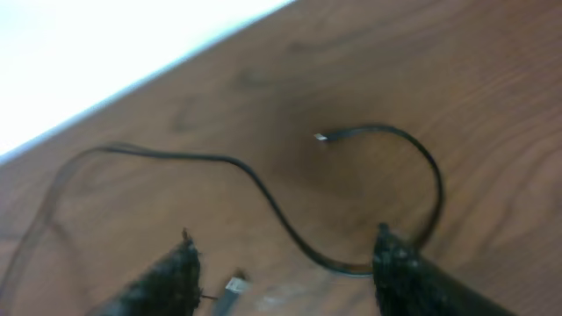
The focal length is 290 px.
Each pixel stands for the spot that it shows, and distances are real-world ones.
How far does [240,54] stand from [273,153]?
0.463ft

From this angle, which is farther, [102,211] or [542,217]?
[102,211]

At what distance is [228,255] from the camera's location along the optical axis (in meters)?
0.265

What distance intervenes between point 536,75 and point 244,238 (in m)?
0.313

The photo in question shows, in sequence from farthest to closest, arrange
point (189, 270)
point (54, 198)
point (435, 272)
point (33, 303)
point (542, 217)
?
point (54, 198), point (33, 303), point (542, 217), point (189, 270), point (435, 272)

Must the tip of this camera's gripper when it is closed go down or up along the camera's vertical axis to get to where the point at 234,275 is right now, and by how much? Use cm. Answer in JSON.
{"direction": "down", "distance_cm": 7.3}

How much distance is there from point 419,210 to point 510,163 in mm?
88

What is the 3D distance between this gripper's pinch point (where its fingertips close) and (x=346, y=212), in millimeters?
174

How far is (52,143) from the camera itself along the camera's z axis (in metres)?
0.364

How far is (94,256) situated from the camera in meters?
0.293

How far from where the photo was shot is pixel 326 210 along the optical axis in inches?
10.29

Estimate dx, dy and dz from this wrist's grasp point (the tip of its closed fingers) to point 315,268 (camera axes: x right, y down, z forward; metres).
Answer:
(0.032, 0.061, 0.151)

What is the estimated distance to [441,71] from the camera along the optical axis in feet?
0.941

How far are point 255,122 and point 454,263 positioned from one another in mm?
223

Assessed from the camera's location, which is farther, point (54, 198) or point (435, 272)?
point (54, 198)

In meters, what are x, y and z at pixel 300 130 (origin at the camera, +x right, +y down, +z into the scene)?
(0.023, -0.027, 0.296)

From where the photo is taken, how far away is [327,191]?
26.7 cm

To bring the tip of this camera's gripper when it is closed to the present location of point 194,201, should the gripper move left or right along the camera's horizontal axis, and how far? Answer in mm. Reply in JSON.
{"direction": "left", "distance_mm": 86}

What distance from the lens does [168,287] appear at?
0.074 meters

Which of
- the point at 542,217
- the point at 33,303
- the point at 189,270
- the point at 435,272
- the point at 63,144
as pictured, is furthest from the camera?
the point at 63,144

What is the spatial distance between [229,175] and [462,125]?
228mm

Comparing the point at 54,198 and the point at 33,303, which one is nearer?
the point at 33,303

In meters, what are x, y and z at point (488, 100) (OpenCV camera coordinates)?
(0.198, -0.053, 0.266)

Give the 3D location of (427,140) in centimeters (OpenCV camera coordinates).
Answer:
(13.9, -1.6, 26.5)

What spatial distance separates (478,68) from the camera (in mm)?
280

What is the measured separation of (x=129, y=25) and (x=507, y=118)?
1.238ft

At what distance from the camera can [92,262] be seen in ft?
0.957
